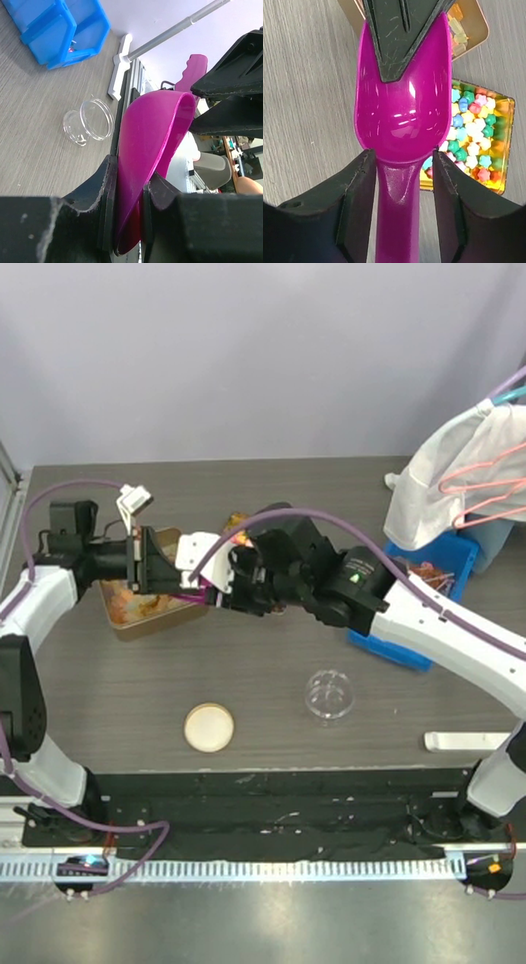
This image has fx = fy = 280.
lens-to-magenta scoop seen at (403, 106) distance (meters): 0.177
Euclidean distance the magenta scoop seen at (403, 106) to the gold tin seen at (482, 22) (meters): 0.327
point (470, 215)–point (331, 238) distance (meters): 0.033
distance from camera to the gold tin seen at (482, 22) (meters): 0.428
